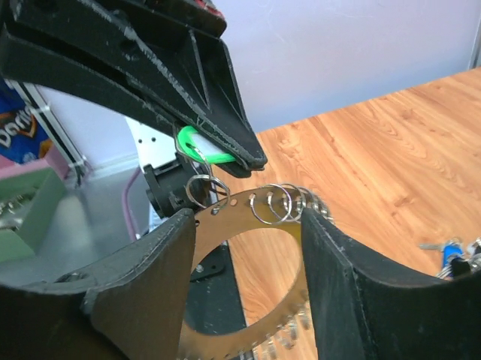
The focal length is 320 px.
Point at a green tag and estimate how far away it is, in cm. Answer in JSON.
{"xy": [191, 139], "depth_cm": 15.1}
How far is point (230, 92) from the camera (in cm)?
18.1
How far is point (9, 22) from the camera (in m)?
0.128
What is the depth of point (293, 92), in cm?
76.2
